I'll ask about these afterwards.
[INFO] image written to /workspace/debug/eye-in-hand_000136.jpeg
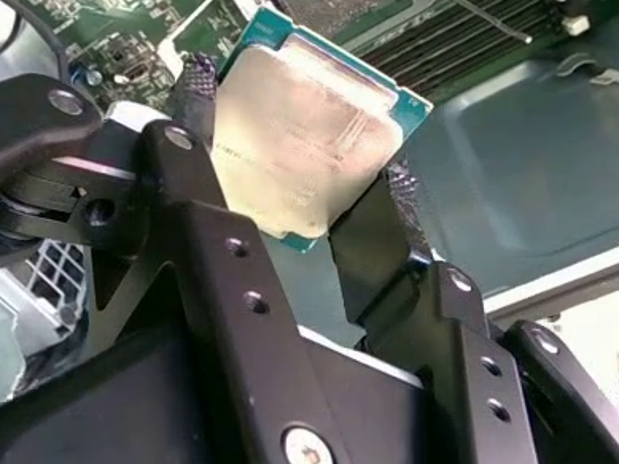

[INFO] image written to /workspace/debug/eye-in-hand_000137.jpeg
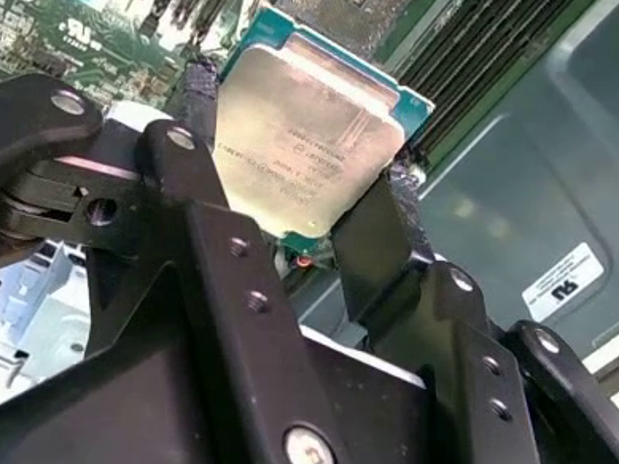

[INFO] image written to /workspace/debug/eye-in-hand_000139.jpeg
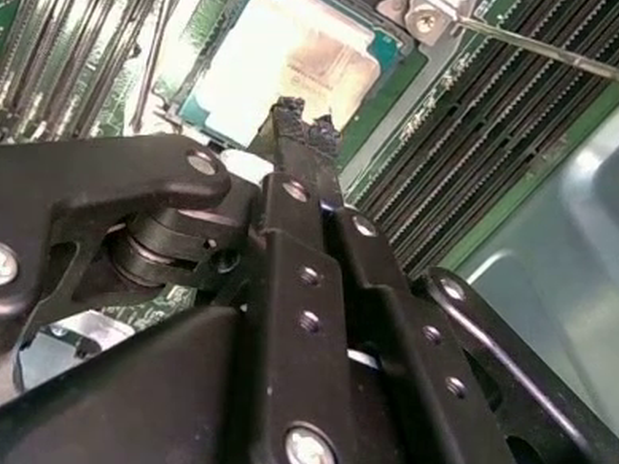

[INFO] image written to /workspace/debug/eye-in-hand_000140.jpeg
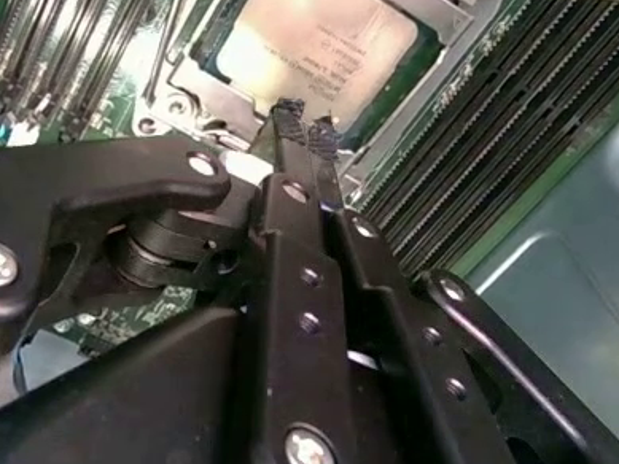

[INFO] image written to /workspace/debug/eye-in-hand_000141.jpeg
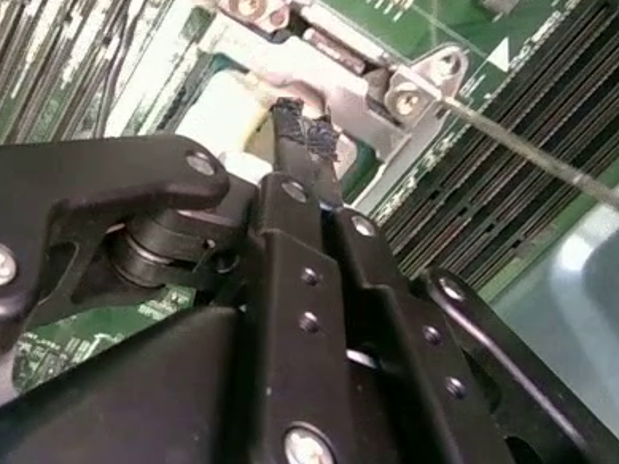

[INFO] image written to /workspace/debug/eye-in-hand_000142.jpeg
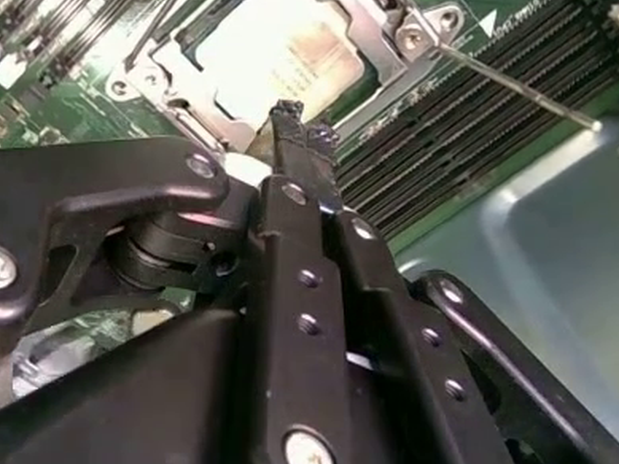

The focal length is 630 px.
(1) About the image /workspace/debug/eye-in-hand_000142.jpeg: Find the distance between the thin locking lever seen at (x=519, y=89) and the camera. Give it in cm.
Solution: It's about 21.4 cm away.
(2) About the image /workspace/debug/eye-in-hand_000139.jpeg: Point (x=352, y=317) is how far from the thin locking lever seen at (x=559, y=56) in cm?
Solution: About 7.2 cm apart.
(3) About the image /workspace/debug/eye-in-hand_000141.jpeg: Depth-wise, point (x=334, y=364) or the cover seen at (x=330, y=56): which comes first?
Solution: Point (x=334, y=364) is nearer.
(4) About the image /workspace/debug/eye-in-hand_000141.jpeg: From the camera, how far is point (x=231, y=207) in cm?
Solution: I'd say 11.5 cm.
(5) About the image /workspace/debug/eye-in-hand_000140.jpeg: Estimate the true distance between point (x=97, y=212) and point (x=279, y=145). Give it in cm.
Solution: About 6.3 cm, straight-line.
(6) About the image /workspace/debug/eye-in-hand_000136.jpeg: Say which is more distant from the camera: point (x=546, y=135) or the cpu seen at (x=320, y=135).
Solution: Point (x=546, y=135) is further.
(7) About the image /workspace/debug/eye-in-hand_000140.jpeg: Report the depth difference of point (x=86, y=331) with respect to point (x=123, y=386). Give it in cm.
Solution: 16.1 cm, approximately.
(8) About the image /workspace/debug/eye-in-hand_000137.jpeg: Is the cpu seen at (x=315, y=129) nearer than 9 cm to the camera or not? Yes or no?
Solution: no
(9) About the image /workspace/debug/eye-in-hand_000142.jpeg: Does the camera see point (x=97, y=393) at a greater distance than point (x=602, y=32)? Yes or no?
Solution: no
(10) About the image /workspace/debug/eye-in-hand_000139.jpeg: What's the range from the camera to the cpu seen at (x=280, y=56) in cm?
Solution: About 17.5 cm from the camera.
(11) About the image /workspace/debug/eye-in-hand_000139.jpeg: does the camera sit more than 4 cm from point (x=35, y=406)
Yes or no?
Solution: yes
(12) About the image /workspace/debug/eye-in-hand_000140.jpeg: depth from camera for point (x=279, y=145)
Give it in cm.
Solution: Roughly 14.6 cm from the viewpoint.
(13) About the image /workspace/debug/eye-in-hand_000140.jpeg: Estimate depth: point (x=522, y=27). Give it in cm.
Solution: Approximately 17.1 cm.
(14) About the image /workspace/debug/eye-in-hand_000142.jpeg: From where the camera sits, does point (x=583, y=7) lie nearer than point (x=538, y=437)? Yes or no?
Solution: no
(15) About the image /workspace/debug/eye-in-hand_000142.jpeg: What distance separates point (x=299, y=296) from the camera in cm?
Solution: 8.9 cm, roughly.
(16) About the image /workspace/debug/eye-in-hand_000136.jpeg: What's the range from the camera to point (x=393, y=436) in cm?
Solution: Roughly 8.4 cm.
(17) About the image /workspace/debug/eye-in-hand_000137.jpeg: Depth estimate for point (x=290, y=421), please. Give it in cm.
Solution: The depth is 6.5 cm.
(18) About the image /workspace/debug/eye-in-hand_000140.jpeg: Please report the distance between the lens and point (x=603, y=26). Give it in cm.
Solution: 17.6 cm.
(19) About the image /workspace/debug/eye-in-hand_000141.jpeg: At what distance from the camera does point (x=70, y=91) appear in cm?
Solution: Maybe 15.4 cm.
